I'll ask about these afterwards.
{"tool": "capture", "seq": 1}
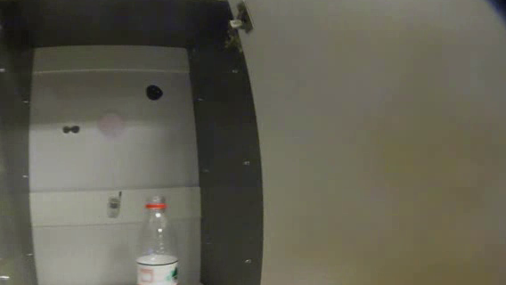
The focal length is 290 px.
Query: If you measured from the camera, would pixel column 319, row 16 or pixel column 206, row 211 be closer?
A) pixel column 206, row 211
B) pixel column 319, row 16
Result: B)
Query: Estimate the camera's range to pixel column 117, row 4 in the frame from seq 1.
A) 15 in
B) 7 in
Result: A)
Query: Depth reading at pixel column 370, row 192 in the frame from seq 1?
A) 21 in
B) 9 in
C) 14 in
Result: B)
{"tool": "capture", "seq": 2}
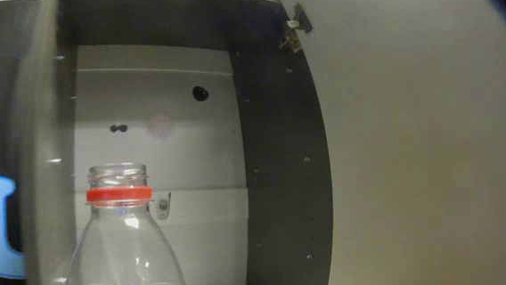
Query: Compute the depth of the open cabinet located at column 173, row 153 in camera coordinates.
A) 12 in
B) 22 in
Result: B)
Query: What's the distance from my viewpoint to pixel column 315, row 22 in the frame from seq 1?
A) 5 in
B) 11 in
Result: B)
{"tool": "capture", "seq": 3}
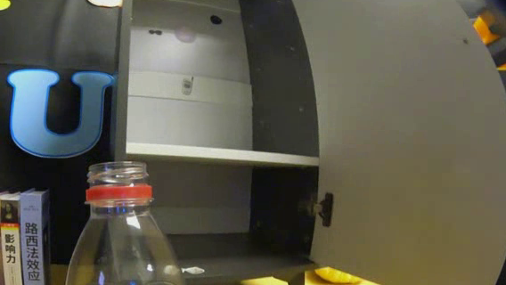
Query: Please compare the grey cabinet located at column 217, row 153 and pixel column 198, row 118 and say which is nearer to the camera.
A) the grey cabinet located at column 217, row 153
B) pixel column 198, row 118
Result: A)
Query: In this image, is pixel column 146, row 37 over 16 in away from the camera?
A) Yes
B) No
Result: A)
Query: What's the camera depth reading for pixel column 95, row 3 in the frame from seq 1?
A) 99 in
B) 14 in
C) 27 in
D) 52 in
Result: B)
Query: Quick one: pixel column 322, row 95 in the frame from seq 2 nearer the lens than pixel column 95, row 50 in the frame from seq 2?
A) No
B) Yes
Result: B)
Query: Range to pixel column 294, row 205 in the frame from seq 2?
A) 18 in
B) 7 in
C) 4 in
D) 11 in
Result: A)
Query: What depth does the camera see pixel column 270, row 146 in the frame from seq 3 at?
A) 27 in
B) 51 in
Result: A)
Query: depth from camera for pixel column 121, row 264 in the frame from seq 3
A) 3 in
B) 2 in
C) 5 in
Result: A)
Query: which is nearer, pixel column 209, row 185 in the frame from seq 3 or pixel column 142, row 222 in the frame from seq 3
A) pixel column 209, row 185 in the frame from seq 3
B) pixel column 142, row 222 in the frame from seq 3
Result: B)
